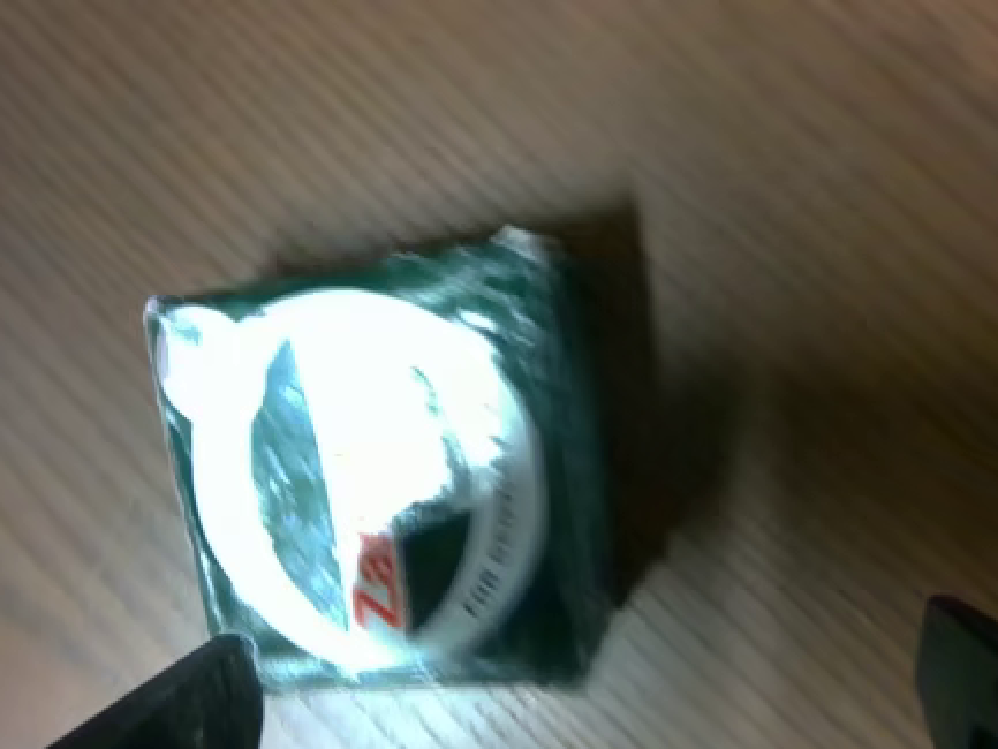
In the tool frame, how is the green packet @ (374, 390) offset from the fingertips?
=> Left: 1.0 inches, up: 1.3 inches and forward: 0.8 inches.
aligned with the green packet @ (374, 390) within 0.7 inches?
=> No.
